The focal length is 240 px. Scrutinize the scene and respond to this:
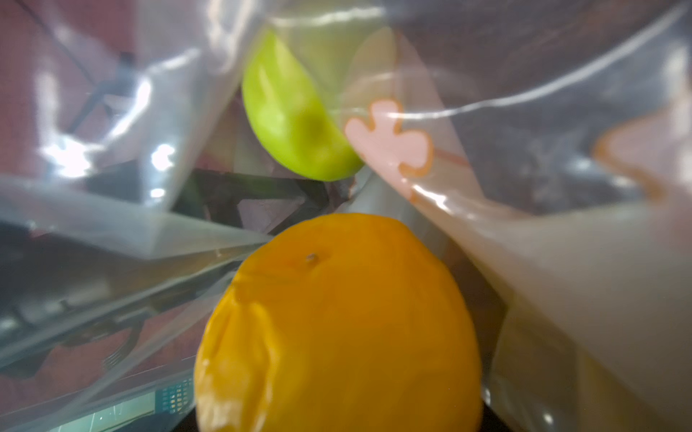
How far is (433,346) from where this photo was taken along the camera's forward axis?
0.200 feet

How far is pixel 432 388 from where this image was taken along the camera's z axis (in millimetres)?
58

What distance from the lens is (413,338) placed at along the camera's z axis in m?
0.061

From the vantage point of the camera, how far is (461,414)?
5.8cm

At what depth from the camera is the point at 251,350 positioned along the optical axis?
0.058 meters
